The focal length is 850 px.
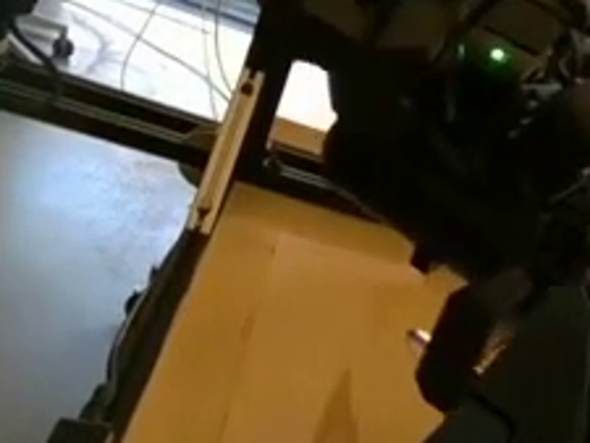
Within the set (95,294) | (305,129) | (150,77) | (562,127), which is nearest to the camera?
(562,127)

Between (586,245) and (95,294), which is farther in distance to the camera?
(95,294)

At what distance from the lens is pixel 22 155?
2.455 metres

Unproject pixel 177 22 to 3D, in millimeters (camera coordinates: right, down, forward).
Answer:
(-444, -787, 3540)

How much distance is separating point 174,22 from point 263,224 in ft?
9.482

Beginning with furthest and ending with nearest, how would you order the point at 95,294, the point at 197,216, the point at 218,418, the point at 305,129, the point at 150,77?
1. the point at 150,77
2. the point at 95,294
3. the point at 305,129
4. the point at 197,216
5. the point at 218,418

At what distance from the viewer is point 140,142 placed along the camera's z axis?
2.773 ft

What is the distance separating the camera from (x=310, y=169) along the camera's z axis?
0.865 m

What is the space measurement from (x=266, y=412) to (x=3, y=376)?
127.9 cm

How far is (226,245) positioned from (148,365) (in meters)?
0.174

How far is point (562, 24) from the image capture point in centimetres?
35.7

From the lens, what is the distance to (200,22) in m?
3.615

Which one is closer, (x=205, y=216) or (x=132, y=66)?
(x=205, y=216)

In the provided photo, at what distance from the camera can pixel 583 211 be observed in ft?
1.159

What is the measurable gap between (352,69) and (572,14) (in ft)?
0.349

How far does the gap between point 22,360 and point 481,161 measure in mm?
1553

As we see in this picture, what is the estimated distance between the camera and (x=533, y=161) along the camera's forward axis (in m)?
0.350

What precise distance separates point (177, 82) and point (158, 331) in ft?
8.134

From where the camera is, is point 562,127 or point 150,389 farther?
point 150,389

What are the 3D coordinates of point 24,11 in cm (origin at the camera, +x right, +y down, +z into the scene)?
(-22.8, -18.5, 81.6)

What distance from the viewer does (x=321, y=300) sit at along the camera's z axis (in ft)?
2.284

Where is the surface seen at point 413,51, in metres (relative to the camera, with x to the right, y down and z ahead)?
(0.045, -0.066, 0.327)

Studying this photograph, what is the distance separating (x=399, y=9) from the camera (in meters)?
0.341
